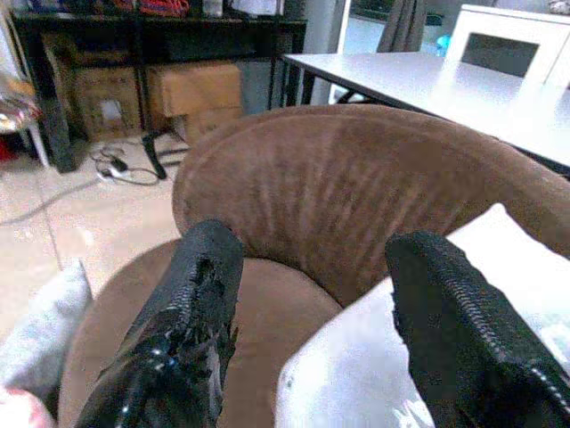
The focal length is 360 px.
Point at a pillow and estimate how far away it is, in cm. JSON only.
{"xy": [34, 349], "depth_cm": 60.5}
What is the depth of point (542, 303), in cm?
30.5
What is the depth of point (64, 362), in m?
0.644
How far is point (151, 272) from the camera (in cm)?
75.4
